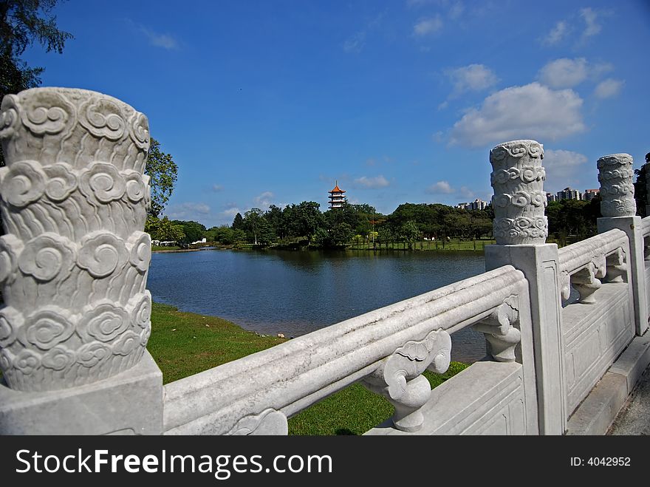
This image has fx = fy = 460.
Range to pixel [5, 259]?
100 cm.

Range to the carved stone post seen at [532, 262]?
185 cm.

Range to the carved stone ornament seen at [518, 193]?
188 cm.

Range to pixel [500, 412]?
169 cm.

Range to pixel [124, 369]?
106 cm.

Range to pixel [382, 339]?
137 cm.

